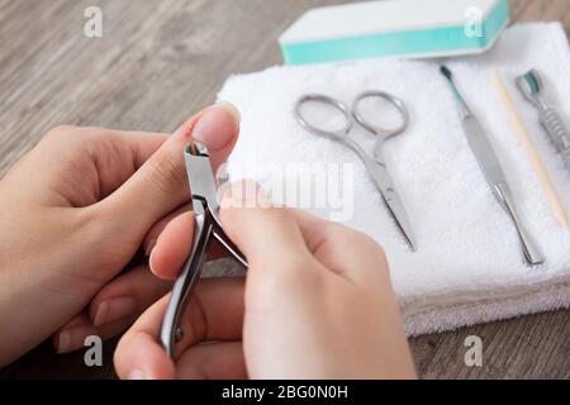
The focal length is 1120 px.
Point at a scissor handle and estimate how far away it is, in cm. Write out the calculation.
Position in the image: (374, 127)
Opposite edges: (354, 103), (408, 124)
Size in the image = √((408 − 354)² + (124 − 103)²) = 58 px
Physical size ≈ 3.1 cm
Depth = focal length × physical size / size in the image = 1120 × 3.1 / 58 = 59.9 cm
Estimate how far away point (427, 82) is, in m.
0.611
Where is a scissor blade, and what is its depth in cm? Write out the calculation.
Position in the image: (393, 201)
Opposite edges: (374, 162), (414, 251)
Size in the image = √((414 − 374)² + (251 − 162)²) = 98 px
Physical size ≈ 4.8 cm
Depth = focal length × physical size / size in the image = 1120 × 4.8 / 98 = 54.9 cm
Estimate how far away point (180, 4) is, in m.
0.704
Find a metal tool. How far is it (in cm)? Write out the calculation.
Position in the image: (199, 241)
Opposite edges: (174, 355), (207, 149)
Size in the image = √((207 − 174)² + (355 − 149)²) = 209 px
Physical size ≈ 8.5 cm
Depth = focal length × physical size / size in the image = 1120 × 8.5 / 209 = 45.6 cm
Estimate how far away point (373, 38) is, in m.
0.622
